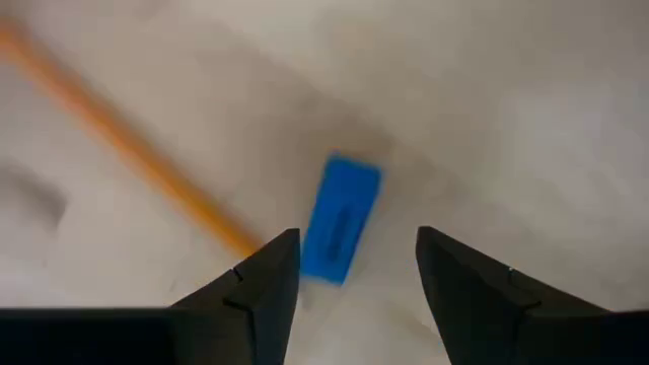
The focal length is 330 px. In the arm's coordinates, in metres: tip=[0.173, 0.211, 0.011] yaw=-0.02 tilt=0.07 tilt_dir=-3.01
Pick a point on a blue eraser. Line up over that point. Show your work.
Blue eraser: at (342, 215)
Where the gripper would land: (357, 209)
Gap right in the picture ≈ -0.006 m
Gap up in the picture ≈ -0.003 m
Picture right, in the arm's axes = (cos(yaw), sin(yaw)) = (cos(-0.02), sin(-0.02)) = (1.000, -0.020)
Picture up, in the arm's axes = (-sin(yaw), cos(yaw)) = (0.020, 1.000)
Move = gap right × picture right + gap up × picture up = -0.006 × (1.000, -0.020) + (-0.003) × (0.020, 1.000) = (-0.006, -0.003) m
New position = tip + move = (0.173, 0.211) + (-0.006, -0.003) = (0.167, 0.208) m
Distance to move = √((-0.006)² + (-0.003)²) = 0.007 m
Already lined up (within 0.02 m)? 0.007 < 0.02, so yes
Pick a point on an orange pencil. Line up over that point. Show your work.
Orange pencil: at (123, 143)
Where the gripper would land: (357, 209)
Gap right in the picture ≈ -0.096 m
Gap up in the picture ≈ 0.023 m
Picture right, in the arm's axes = (cos(yaw), sin(yaw)) = (cos(-0.02), sin(-0.02)) = (1.000, -0.020)
Picture up, in the arm's axes = (-sin(yaw), cos(yaw)) = (0.020, 1.000)
Move = gap right × picture right + gap up × picture up = -0.096 × (1.000, -0.020) + 0.023 × (0.020, 1.000) = (-0.096, 0.025) m
New position = tip + move = (0.173, 0.211) + (-0.096, 0.025) = (0.077, 0.236) m
Distance to move = √((-0.096)² + 0.025²) = 0.099 m
Already lined up (within 0.02 m)? 0.099 ≥ 0.02, so no
